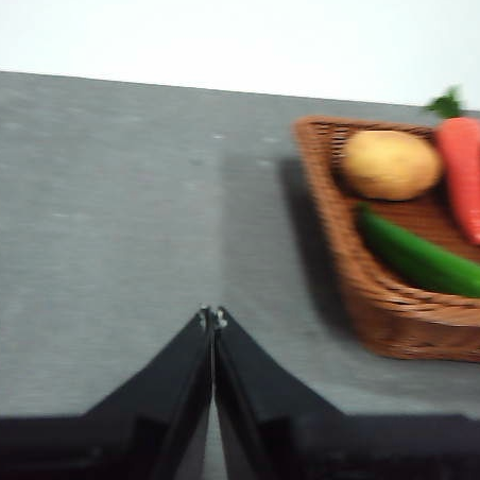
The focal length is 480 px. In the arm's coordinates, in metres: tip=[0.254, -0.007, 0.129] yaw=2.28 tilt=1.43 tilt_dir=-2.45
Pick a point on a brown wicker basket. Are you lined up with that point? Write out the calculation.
Brown wicker basket: pixel (417, 322)
Spot straight below the gripper: below the picture
Gap right in the picture ≈ 0.107 m
Gap up in the picture ≈ 0.082 m
Picture right, in the arm's axes = (cos(yaw), sin(yaw)) = (cos(2.28), sin(2.28)) = (-0.651, 0.759)
Picture up, in the arm's axes = (-sin(yaw), cos(yaw)) = (-0.759, -0.651)
Move = gap right * picture right + gap up * picture up = 0.107 * (-0.651, 0.759) + 0.082 * (-0.759, -0.651) = (-0.132, 0.028) m
Goal = tip + move = (0.254, -0.007) + (-0.132, 0.028) = (0.122, 0.021) m
Length of the move = sqrt((-0.132)^2 + 0.028^2) = 0.135 m
Lined up (within 0.02 m)? 0.135 >= 0.02, so no
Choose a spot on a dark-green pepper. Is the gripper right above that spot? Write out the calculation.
Dark-green pepper: pixel (433, 260)
Spot straight below the gripper: below the picture
Gap right in the picture ≈ 0.155 m
Gap up in the picture ≈ 0.166 m
Picture right, in the arm's axes = (cos(yaw), sin(yaw)) = (cos(2.28), sin(2.28)) = (-0.651, 0.759)
Picture up, in the arm's axes = (-sin(yaw), cos(yaw)) = (-0.759, -0.651)
Move = gap right * picture right + gap up * picture up = 0.155 * (-0.651, 0.759) + 0.166 * (-0.759, -0.651) = (-0.227, 0.010) m
Goal = tip + move = (0.254, -0.007) + (-0.227, 0.010) = (0.027, 0.003) m
Length of the move = sqrt((-0.227)^2 + 0.010^2) = 0.227 m
Lined up (within 0.02 m)? 0.227 >= 0.02, so no
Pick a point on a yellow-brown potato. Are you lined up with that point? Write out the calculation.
Yellow-brown potato: pixel (391, 164)
Spot straight below the gripper: below the picture
Gap right in the picture ≈ 0.156 m
Gap up in the picture ≈ 0.280 m
Picture right, in the arm's axes = (cos(yaw), sin(yaw)) = (cos(2.28), sin(2.28)) = (-0.651, 0.759)
Picture up, in the arm's axes = (-sin(yaw), cos(yaw)) = (-0.759, -0.651)
Move = gap right * picture right + gap up * picture up = 0.156 * (-0.651, 0.759) + 0.280 * (-0.759, -0.651) = (-0.314, -0.064) m
Goal = tip + move = (0.254, -0.007) + (-0.314, -0.064) = (-0.060, -0.071) m
Length of the move = sqrt((-0.314)^2 + (-0.064)^2) = 0.320 m
Lined up (within 0.02 m)? 0.320 >= 0.02, so no
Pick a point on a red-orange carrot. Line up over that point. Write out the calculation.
Red-orange carrot: pixel (467, 177)
Spot straight below the gripper: below the picture
Gap right in the picture ≈ 0.225 m
Gap up in the picture ≈ 0.281 m
Picture right, in the arm's axes = (cos(yaw), sin(yaw)) = (cos(2.28), sin(2.28)) = (-0.651, 0.759)
Picture up, in the arm's axes = (-sin(yaw), cos(yaw)) = (-0.759, -0.651)
Move = gap right * picture right + gap up * picture up = 0.225 * (-0.651, 0.759) + 0.281 * (-0.759, -0.651) = (-0.360, -0.012) m
Goal = tip + move = (0.254, -0.007) + (-0.360, -0.012) = (-0.106, -0.019) m
Length of the move = sqrt((-0.360)^2 + (-0.012)^2) = 0.360 m
Already lined up (within 0.02 m)? 0.360 >= 0.02, so no
